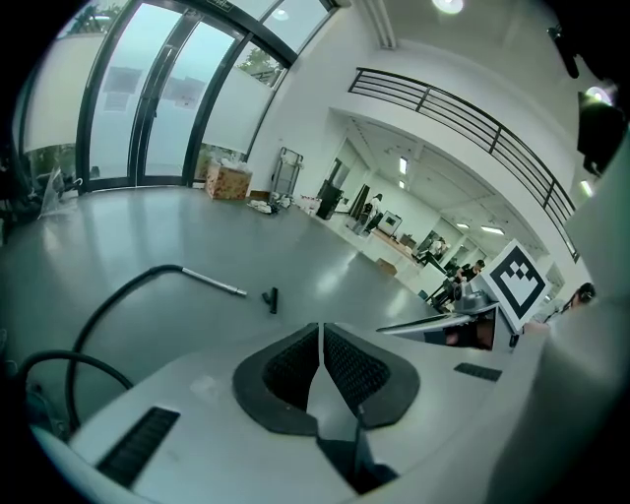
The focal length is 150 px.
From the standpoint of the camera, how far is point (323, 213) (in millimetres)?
4523

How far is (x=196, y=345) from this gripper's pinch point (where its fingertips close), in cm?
86.6

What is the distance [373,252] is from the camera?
3.144 meters

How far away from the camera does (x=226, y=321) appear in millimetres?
748

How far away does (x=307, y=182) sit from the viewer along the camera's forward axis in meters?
3.596

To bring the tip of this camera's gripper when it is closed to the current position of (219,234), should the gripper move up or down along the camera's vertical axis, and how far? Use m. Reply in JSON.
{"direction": "up", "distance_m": 0.236}

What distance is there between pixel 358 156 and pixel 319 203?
281.8 cm

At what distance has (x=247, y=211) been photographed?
2.026 metres

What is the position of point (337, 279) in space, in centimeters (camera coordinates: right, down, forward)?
(22.3, 29.6, 166.8)

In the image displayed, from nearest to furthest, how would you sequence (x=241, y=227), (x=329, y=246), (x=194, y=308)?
(x=194, y=308) → (x=241, y=227) → (x=329, y=246)

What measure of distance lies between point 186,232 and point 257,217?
1.041m

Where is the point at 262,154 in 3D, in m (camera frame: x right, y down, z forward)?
(-0.954, -1.716, 2.206)

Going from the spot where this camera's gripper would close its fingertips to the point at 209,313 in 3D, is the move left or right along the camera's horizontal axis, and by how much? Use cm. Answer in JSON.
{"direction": "left", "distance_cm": 64.2}

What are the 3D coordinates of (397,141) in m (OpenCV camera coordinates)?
(1.927, -2.718, 2.847)

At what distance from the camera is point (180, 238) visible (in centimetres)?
101.0

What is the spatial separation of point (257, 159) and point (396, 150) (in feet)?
11.871

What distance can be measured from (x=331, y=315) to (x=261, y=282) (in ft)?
2.056

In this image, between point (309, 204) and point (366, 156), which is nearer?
point (309, 204)

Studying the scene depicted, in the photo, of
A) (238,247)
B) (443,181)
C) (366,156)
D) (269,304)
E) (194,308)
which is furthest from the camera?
(366,156)

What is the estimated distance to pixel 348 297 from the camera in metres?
1.466

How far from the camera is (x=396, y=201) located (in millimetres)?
6591

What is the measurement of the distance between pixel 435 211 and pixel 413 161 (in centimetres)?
423.3

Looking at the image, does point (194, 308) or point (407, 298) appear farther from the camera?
point (407, 298)

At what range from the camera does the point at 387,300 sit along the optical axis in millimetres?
1770

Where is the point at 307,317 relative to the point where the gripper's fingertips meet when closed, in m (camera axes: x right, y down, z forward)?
(-0.082, 0.424, 0.940)

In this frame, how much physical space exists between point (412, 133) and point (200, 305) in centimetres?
343.7
